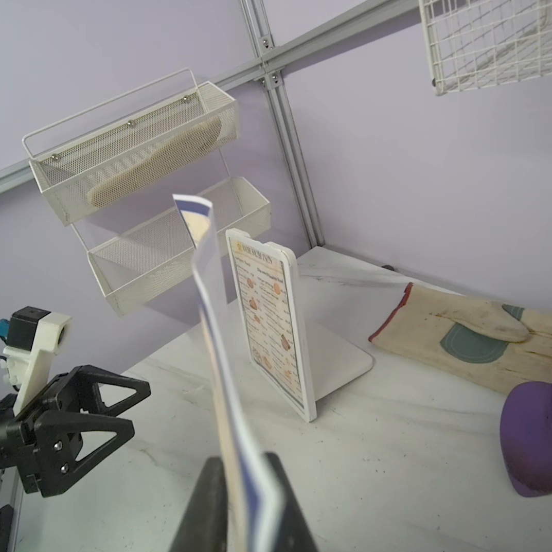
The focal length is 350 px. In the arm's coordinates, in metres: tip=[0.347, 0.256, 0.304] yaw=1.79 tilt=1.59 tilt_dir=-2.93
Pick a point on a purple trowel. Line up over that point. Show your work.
Purple trowel: pixel (550, 426)
Where the gripper would land: below the picture
Offset right in the picture: about 0.216 m
Offset up in the picture: about 0.169 m
Picture right, in the arm's axes = (cos(yaw), sin(yaw)) = (cos(1.79), sin(1.79)) = (-0.217, 0.976)
Picture up, in the arm's axes = (-sin(yaw), cos(yaw)) = (-0.976, -0.217)
Move = offset right * picture right + offset up * picture up = 0.216 * (-0.217, 0.976) + 0.169 * (-0.976, -0.217) = (-0.212, 0.174) m
Goal = tip + move = (0.347, 0.256) + (-0.212, 0.174) = (0.135, 0.430) m
Length of the move = sqrt((-0.212)^2 + 0.174^2) = 0.274 m
Lined up to begin with (within 0.02 m)? 0.274 >= 0.02, so no
